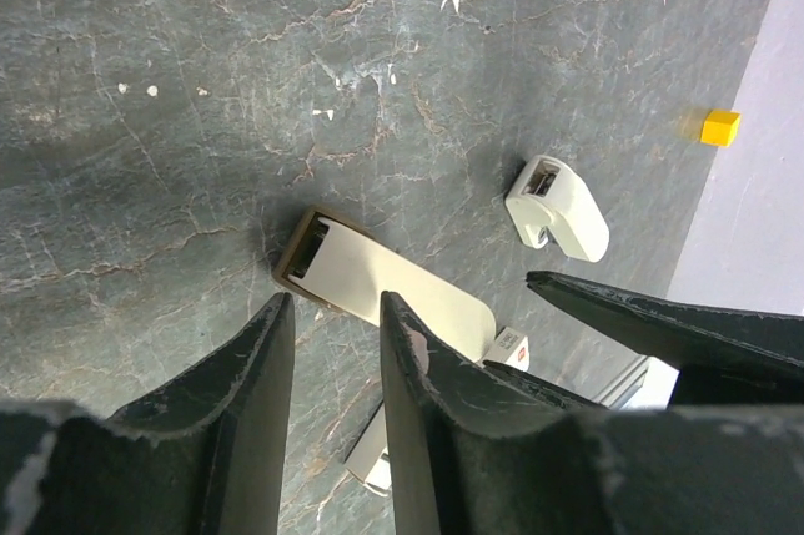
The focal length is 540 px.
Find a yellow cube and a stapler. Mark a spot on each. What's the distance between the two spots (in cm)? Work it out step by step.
Yellow cube: pixel (720, 122), depth ≈ 53.1 cm
Stapler: pixel (552, 205), depth ≈ 26.0 cm
Difference across the image ≈ 29.2 cm
Depth difference = 53.1 - 26.0 = 27.1 cm
Total distance = √(difference across the image² + depth difference²) = √(29.2² + 27.1²) = 39.8 cm
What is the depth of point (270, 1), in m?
0.145
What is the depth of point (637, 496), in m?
0.031
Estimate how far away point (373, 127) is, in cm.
19.1
